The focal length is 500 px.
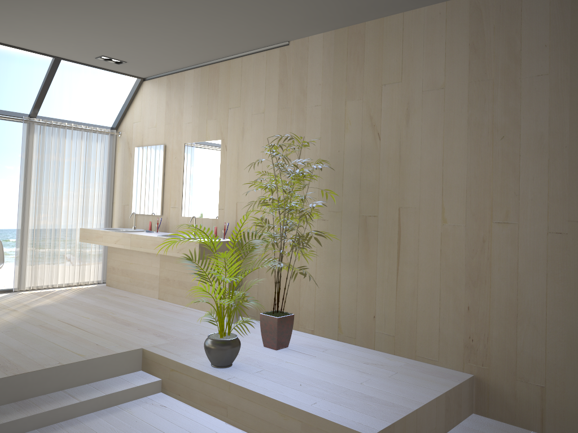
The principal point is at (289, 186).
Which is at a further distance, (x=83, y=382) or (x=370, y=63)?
(x=370, y=63)

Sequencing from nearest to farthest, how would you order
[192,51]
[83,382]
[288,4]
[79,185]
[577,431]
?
[577,431]
[83,382]
[288,4]
[192,51]
[79,185]

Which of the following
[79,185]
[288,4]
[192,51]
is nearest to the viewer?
[288,4]

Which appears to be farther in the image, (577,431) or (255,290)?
(255,290)

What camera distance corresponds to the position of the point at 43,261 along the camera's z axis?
6105mm

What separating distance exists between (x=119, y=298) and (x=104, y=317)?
3.19 feet

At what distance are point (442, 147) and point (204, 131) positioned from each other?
112 inches

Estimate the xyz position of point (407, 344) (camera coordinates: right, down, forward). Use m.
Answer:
(0.92, 1.22, 3.88)

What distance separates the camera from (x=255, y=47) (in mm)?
5087

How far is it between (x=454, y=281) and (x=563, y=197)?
37.5 inches

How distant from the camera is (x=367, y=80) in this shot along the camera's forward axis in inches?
167

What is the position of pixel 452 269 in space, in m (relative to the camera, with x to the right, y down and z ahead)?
(1.20, 0.61, 3.67)

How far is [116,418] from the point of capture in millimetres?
3225

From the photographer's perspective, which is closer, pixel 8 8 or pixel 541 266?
pixel 541 266

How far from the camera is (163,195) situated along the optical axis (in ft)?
20.1

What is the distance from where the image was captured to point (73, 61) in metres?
5.84

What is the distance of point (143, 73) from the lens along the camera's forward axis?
6303mm

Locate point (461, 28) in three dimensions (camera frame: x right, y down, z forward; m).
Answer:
(1.29, -1.18, 3.73)

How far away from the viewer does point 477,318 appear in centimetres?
353

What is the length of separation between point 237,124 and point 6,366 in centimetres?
302

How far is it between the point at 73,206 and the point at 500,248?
16.8ft

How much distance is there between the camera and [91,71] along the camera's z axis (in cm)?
1616

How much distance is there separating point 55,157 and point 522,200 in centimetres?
533
